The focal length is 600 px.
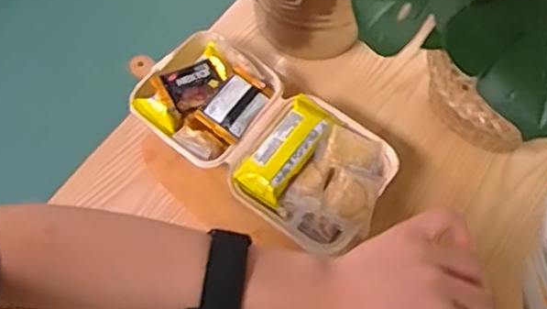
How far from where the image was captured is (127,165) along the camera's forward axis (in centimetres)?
71.0

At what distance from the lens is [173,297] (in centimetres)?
37.6

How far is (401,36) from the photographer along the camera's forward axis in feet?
1.57

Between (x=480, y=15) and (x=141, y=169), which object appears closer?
(x=480, y=15)

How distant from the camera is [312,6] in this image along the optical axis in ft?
2.23

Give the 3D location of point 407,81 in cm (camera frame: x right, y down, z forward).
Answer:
(16.8, -9.2, 75.4)

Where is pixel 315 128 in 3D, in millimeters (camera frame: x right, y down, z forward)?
(46, -28, 650)

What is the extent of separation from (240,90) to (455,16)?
0.32 m

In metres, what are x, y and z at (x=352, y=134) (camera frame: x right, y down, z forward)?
(0.087, -0.022, 0.662)

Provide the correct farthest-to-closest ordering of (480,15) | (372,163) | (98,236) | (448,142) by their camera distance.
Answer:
1. (448,142)
2. (372,163)
3. (480,15)
4. (98,236)

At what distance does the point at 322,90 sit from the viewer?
0.77 m

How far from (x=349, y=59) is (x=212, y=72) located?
18.5cm

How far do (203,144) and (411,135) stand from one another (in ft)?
0.83

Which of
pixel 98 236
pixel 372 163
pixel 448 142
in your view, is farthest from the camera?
pixel 448 142

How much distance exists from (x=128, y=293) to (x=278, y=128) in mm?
315

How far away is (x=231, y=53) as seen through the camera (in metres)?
0.69

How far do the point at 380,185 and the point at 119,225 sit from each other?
344 mm

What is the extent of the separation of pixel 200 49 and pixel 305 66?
13.9cm

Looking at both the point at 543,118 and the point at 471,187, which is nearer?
the point at 543,118

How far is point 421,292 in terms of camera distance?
1.150 ft

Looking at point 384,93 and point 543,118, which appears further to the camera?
point 384,93

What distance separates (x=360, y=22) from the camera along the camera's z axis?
0.51m

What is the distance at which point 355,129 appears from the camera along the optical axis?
676 millimetres
